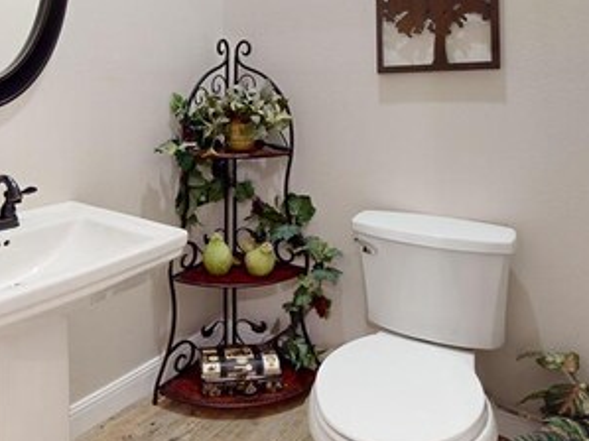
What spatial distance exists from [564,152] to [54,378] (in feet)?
5.13

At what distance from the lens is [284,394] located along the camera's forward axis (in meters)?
1.89

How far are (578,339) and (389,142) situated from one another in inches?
33.4

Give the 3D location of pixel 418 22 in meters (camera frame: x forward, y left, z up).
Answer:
(1.78, -0.40, 0.66)

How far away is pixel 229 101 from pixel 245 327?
0.98m

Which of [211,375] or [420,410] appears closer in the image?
[420,410]

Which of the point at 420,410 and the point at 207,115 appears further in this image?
the point at 207,115

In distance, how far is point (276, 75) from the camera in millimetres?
2090

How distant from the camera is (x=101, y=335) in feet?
5.72

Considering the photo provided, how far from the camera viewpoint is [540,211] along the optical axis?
5.59 feet

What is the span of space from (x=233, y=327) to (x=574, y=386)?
3.94 feet

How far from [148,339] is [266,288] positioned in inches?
21.6

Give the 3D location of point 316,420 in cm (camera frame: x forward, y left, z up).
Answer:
(123, -4, -46)

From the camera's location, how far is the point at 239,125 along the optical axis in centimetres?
190

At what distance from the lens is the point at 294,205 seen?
202 centimetres

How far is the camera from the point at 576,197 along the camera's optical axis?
166 cm

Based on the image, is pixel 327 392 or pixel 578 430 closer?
pixel 327 392

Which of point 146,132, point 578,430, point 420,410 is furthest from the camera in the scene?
point 146,132

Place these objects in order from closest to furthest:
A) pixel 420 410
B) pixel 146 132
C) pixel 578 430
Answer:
1. pixel 420 410
2. pixel 578 430
3. pixel 146 132

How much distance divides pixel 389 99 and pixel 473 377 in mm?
978

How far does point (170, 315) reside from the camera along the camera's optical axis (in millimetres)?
2038

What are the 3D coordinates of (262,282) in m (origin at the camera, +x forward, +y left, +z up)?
(1.89, 0.13, -0.22)

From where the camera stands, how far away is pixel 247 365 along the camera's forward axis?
193 centimetres
